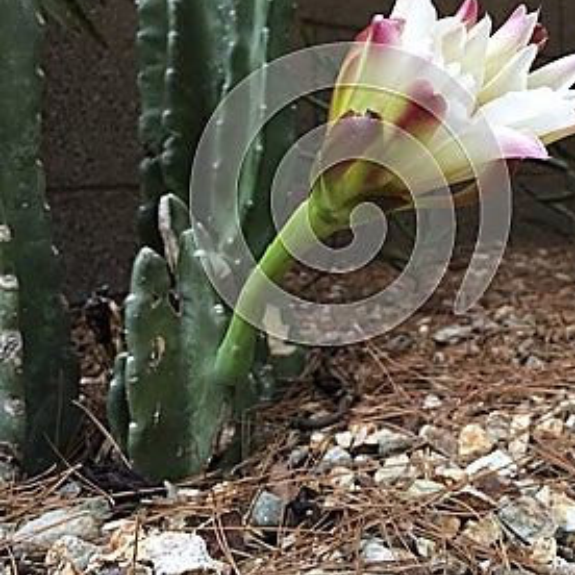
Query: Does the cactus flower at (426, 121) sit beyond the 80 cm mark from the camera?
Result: No.
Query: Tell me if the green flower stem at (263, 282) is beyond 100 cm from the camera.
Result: No.
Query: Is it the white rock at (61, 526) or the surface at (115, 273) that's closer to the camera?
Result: Of the white rock at (61, 526) and the surface at (115, 273), the lower depth value goes to the white rock at (61, 526).
